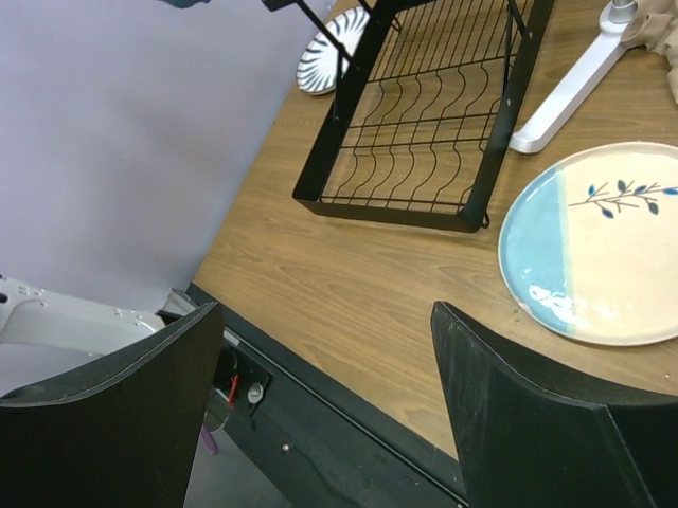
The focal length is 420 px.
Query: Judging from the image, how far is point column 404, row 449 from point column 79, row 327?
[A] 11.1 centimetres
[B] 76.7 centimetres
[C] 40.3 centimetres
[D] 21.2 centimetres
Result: C
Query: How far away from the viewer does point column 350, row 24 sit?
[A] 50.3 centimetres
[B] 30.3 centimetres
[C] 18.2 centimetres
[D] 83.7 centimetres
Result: D
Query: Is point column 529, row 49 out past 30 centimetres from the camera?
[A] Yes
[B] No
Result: A
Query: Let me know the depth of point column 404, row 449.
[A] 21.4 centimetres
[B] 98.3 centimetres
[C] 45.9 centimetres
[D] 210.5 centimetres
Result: C
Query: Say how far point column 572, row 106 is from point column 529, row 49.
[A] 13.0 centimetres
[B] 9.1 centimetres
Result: B
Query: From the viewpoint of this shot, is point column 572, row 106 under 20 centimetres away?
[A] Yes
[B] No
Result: B
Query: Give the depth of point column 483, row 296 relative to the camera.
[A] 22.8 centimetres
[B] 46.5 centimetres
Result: B
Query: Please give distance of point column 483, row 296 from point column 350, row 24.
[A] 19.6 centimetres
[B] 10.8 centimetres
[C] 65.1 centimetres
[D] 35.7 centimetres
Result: C
